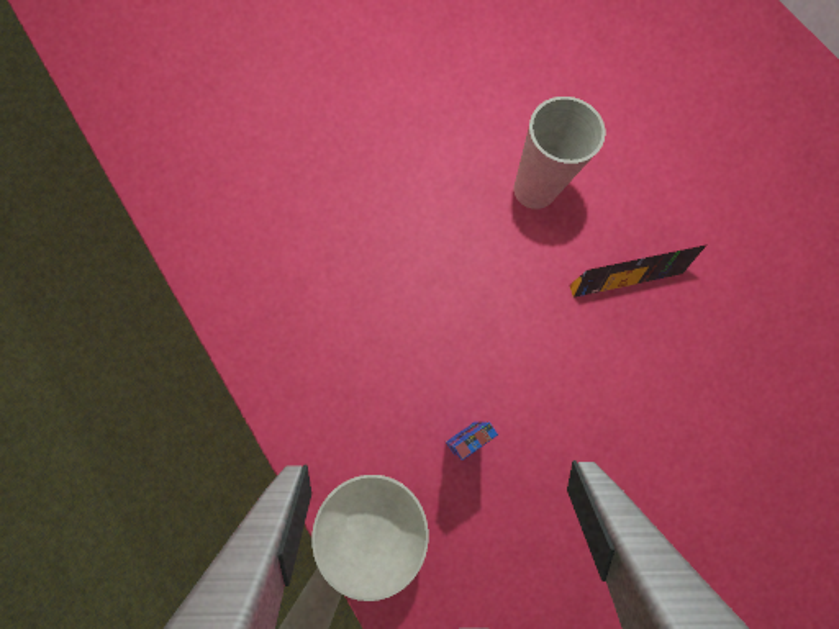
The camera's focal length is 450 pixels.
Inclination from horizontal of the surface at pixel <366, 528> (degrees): 0
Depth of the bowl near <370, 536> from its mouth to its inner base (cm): 5
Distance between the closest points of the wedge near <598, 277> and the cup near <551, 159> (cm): 9
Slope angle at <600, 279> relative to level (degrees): 74
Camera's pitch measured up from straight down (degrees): 13
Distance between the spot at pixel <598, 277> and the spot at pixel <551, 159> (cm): 13
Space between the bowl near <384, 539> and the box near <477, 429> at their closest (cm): 5
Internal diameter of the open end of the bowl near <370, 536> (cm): 9
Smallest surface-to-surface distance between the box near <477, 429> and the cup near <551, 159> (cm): 23
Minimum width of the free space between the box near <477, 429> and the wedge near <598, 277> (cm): 17
